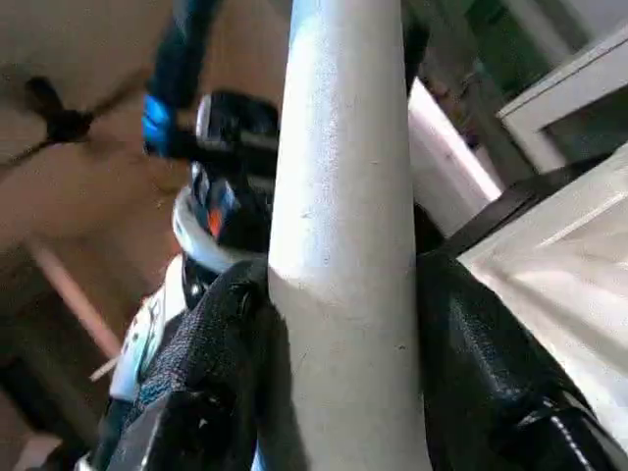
> I'm wondering how far the surface at [377, 329] is from the upright white leg located at [338, 245]. Answer in centimetres. Round it. Tell me briefly.
~2 centimeters
> What's the depth of the upright white leg located at [338, 245] in this frame, in centimetres? Round it. Tell me briefly.
Maybe 9 centimeters.
> Estimate the distance from the camera to the surface at [381, 137]. Answer in centimetres. Round it. Answer in a sentence.
The depth is 10 centimeters.
> what is distance of the surface at [393, 285] to the camera
Answer in centimetres. Round it. Tell me briefly.
Somewhere near 9 centimeters.
